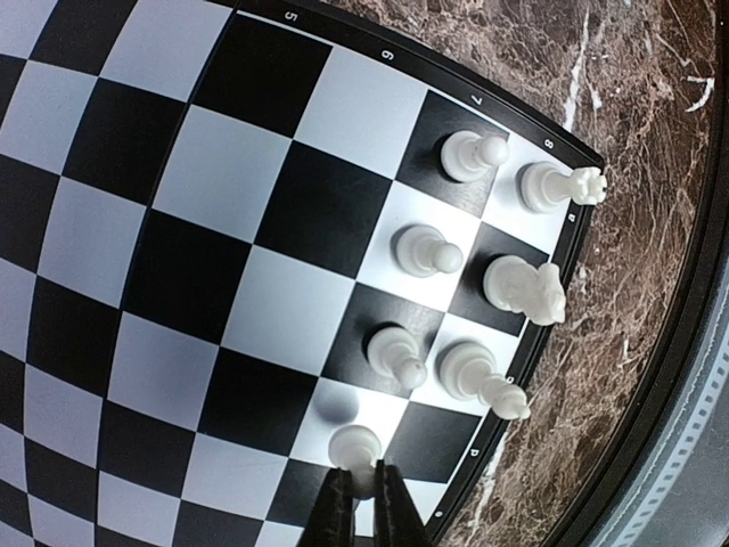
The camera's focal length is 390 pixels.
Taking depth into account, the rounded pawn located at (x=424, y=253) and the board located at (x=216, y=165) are 0.06 m apart.
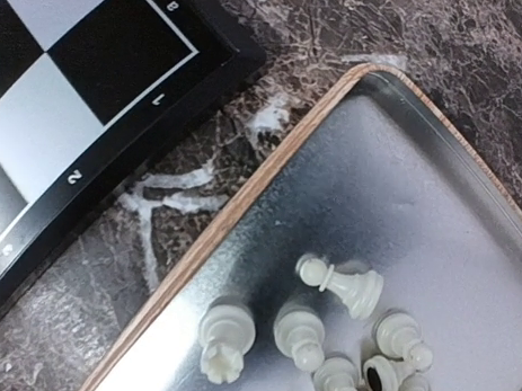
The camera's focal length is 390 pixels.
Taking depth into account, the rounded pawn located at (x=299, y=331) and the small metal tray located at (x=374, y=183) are 0.05 m apart.
